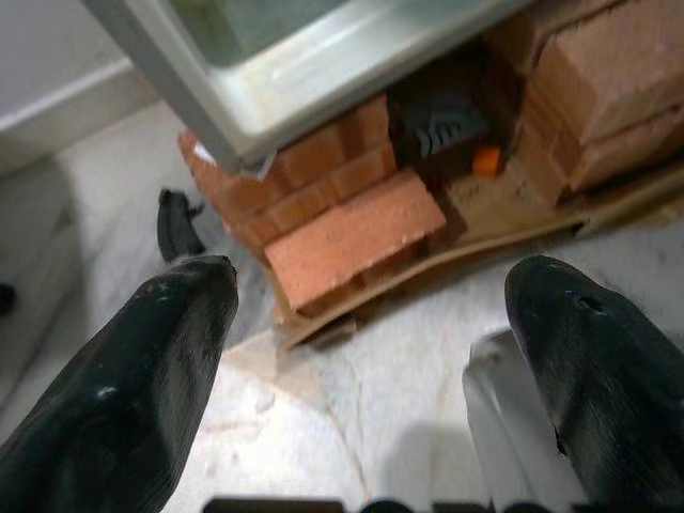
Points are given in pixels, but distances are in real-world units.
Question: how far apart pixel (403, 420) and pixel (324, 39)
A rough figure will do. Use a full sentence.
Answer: The distance separating pixel (403, 420) and pixel (324, 39) is roughly 16 in.

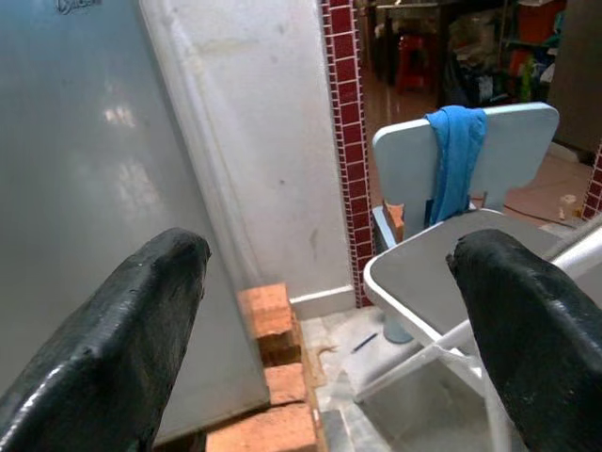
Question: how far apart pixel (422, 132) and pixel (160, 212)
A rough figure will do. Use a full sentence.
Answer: The distance separating pixel (422, 132) and pixel (160, 212) is roughly 20 in.

